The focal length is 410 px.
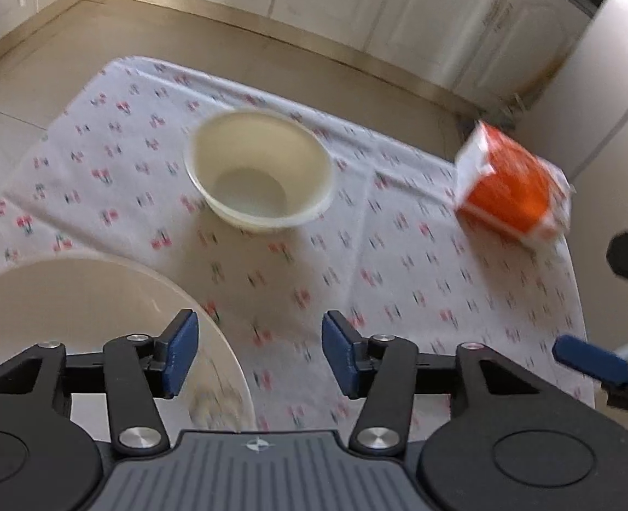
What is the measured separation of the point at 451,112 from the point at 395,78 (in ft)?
0.88

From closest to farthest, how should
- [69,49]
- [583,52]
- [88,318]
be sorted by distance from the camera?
[88,318], [583,52], [69,49]

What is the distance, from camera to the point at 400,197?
352 mm

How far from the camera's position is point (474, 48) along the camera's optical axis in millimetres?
1256

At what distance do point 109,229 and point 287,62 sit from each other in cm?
125.5

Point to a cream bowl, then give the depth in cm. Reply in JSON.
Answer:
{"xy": [257, 170], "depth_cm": 29.9}

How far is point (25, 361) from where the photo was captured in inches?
2.87

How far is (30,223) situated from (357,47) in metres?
1.44

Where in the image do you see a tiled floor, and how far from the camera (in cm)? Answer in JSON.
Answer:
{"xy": [27, 59], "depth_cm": 92.4}

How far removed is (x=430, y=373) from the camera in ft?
0.29

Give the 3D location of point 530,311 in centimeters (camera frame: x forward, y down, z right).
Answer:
(33.4, 5.6, 20.4)

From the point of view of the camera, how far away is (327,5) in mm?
1251

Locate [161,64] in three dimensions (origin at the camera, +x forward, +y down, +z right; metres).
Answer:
(0.343, -0.188, -0.149)

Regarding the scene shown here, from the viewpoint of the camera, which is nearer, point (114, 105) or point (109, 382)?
point (109, 382)

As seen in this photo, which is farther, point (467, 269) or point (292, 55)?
point (292, 55)

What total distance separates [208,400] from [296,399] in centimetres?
6.9

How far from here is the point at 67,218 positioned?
0.23m

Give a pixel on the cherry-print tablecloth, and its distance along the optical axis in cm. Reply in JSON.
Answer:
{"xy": [421, 290], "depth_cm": 30.5}

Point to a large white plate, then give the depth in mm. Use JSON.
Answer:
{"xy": [65, 322], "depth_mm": 178}

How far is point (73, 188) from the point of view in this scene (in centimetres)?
24.6

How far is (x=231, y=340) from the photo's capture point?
237 millimetres
